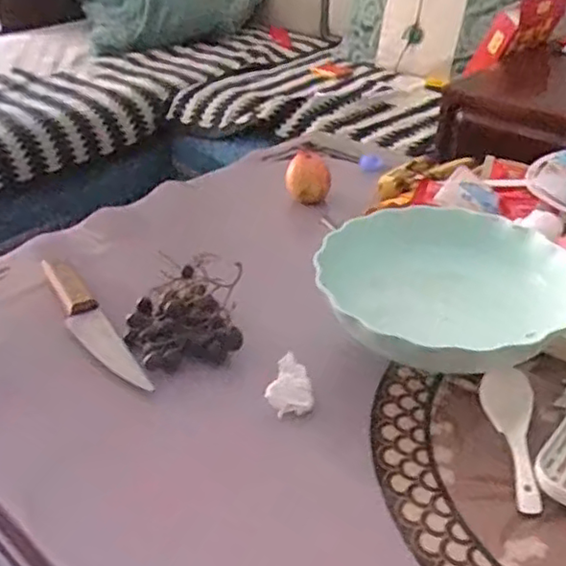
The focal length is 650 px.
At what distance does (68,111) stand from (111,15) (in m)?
0.798

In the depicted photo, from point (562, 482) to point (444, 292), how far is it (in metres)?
0.226

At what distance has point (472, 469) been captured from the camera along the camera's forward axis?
0.500 metres

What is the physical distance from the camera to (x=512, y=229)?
0.650 meters

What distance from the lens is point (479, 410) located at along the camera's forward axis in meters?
0.548

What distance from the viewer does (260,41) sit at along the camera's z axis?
7.084 ft

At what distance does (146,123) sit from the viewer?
1.728m

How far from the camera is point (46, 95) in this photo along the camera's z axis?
5.558 feet

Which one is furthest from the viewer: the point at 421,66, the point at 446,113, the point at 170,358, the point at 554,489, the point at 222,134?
the point at 421,66

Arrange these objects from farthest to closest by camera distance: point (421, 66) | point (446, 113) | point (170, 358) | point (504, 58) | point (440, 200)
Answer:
point (421, 66)
point (504, 58)
point (446, 113)
point (440, 200)
point (170, 358)

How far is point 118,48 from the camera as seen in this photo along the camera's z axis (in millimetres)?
2207

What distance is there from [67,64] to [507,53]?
5.026 feet

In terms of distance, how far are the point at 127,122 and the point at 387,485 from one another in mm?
1438

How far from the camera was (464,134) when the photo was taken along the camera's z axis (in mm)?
1098

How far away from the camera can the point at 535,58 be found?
131.9 cm

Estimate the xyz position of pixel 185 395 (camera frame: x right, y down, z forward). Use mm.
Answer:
(-96, 111, 637)

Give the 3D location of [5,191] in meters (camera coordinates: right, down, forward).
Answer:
(-0.633, -0.208, 1.492)

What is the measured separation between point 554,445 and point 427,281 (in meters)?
0.208

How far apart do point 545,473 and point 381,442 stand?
0.126 m

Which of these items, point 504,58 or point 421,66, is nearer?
point 504,58

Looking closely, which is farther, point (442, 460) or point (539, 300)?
point (539, 300)

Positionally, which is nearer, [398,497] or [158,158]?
[398,497]

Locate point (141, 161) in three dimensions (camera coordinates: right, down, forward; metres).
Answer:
(-0.381, -0.327, 1.764)
